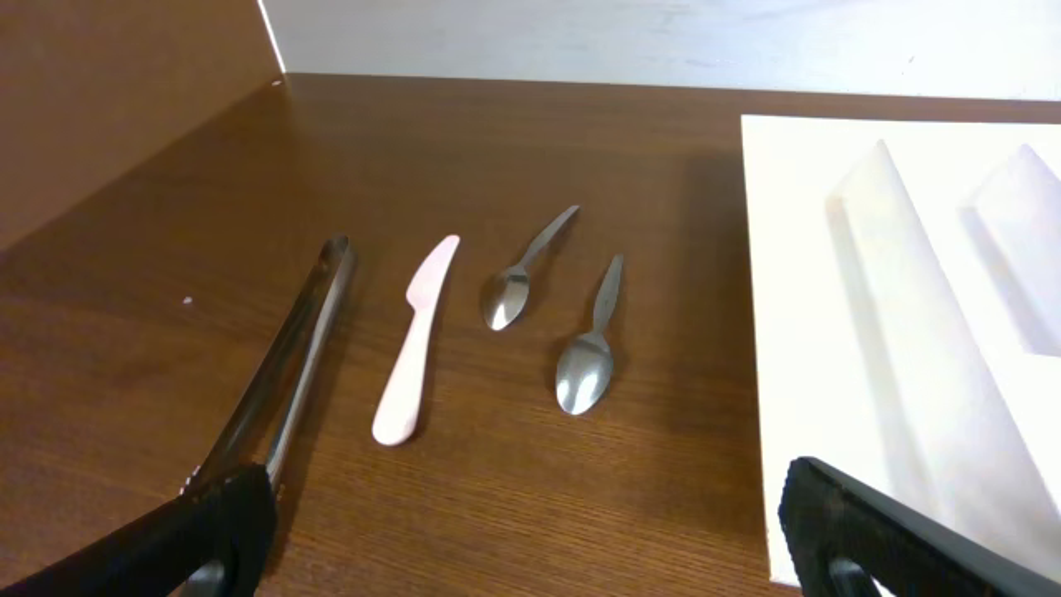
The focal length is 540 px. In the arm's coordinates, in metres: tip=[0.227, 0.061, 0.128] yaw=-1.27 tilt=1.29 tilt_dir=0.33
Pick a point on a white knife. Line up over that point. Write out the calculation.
White knife: pixel (400, 403)
Spot straight below the gripper: below the picture
Offset right in the picture: about -0.077 m
Offset up in the picture: about 0.120 m
Picture right, in the arm's axes = (cos(yaw), sin(yaw)) = (cos(-1.27), sin(-1.27)) = (0.296, -0.955)
Picture up, in the arm's axes = (-sin(yaw), cos(yaw)) = (0.955, 0.296)
Move = offset right * picture right + offset up * picture up = -0.077 * (0.296, -0.955) + 0.120 * (0.955, 0.296) = (0.092, 0.109) m
Goal = tip + move = (0.227, 0.061) + (0.092, 0.109) = (0.319, 0.170) m
Distance to move = sqrt(0.092^2 + 0.109^2) = 0.143 m
Lined up before the move (within 0.02 m)? 0.143 >= 0.02, so no
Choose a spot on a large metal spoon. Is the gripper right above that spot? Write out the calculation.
Large metal spoon: pixel (584, 370)
Spot straight below the gripper: below the picture
Offset right in the picture: about 0.018 m
Offset up in the picture: about 0.130 m
Picture right, in the arm's axes = (cos(yaw), sin(yaw)) = (cos(-1.27), sin(-1.27)) = (0.296, -0.955)
Picture up, in the arm's axes = (-sin(yaw), cos(yaw)) = (0.955, 0.296)
Move = offset right * picture right + offset up * picture up = 0.018 * (0.296, -0.955) + 0.130 * (0.955, 0.296) = (0.129, 0.021) m
Goal = tip + move = (0.227, 0.061) + (0.129, 0.021) = (0.356, 0.082) m
Distance to move = sqrt(0.129^2 + 0.021^2) = 0.131 m
Lined up (within 0.02 m)? 0.131 >= 0.02, so no
